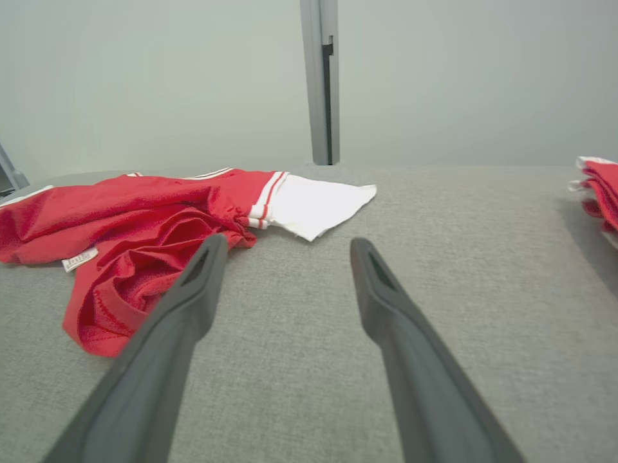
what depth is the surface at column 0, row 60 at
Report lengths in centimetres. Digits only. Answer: 73.3
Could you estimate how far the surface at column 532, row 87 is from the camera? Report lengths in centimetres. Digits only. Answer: 58.2
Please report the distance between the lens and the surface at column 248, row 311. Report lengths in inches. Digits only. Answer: 8.6
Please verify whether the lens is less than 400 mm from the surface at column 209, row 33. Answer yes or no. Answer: no
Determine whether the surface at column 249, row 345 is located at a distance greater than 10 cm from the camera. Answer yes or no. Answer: yes
